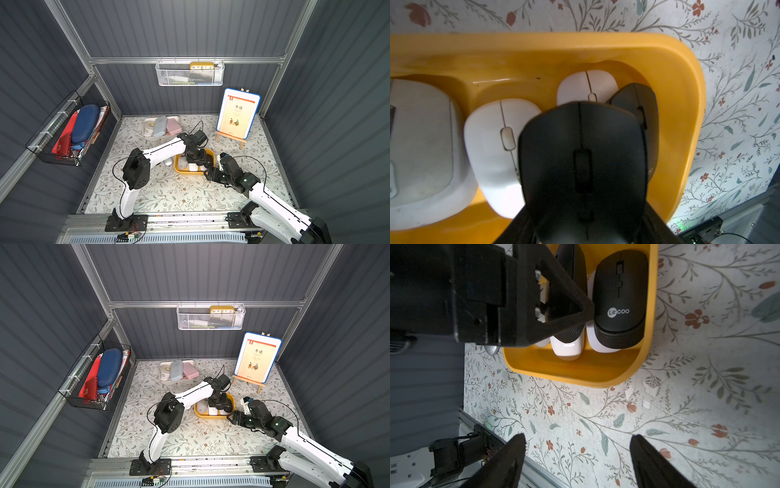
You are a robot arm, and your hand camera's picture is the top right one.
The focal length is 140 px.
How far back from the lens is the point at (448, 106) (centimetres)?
Somewhere near 8.6 cm.
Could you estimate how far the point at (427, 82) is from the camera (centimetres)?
Estimated at 9.0 cm.
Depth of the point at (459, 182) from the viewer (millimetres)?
90 mm from the camera.
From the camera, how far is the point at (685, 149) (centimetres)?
That's 10.1 cm.
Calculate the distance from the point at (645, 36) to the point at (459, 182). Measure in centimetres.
Around 13.6 cm.
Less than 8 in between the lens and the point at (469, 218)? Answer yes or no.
Yes
